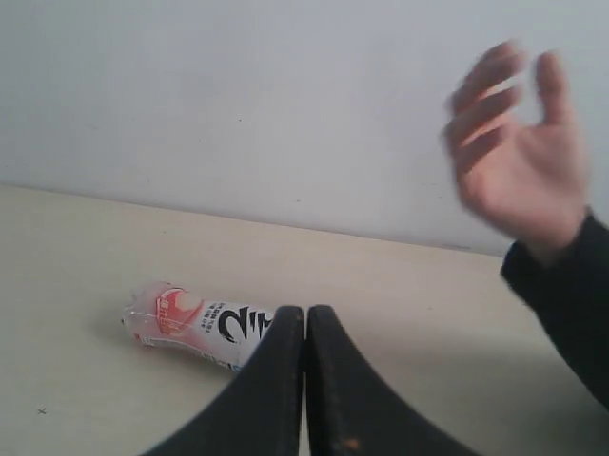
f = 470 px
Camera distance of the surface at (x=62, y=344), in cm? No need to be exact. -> Approximately 51cm.
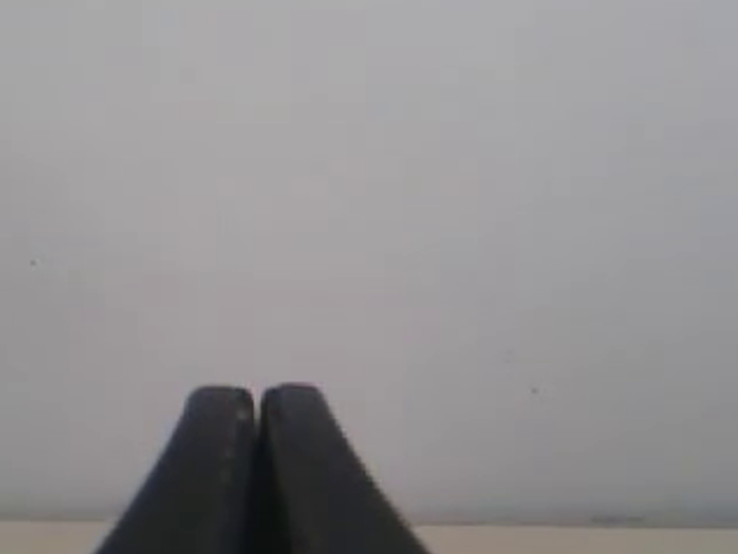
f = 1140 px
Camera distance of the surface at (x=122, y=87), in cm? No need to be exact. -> Approximately 62cm.
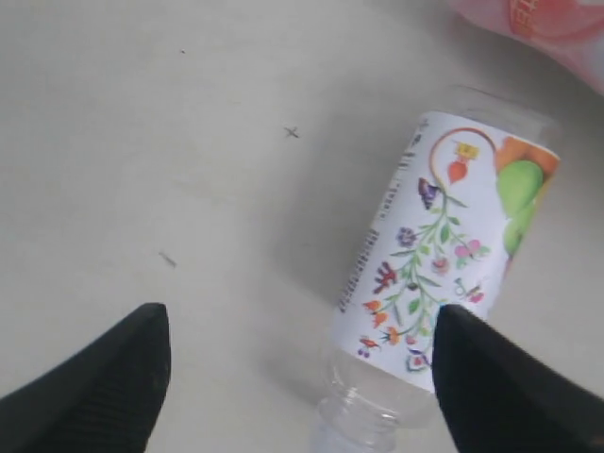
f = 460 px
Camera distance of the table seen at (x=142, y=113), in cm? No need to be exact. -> Approximately 30cm.
